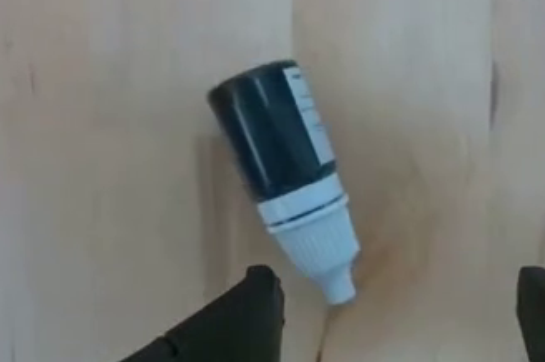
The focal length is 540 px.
For the fingers to line up with the dark bottle at 284,175, the hand should shift two centimetres left.
